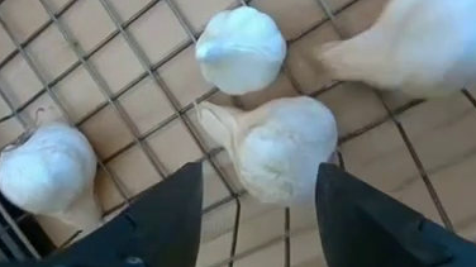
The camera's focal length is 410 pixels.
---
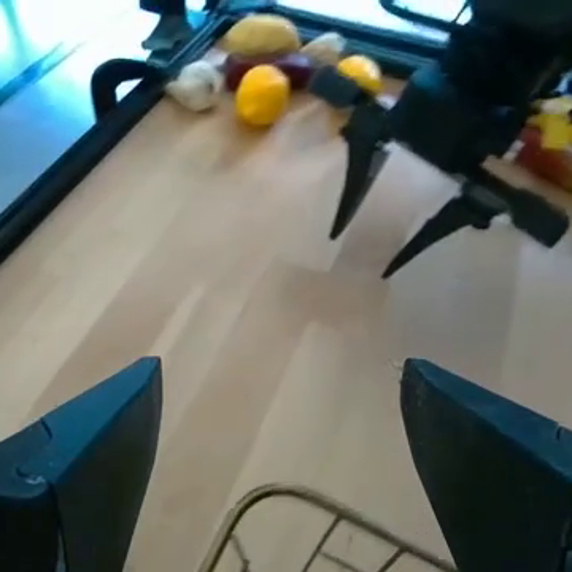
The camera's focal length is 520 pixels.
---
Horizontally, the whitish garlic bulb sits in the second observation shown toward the left.
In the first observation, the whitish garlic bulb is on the left.
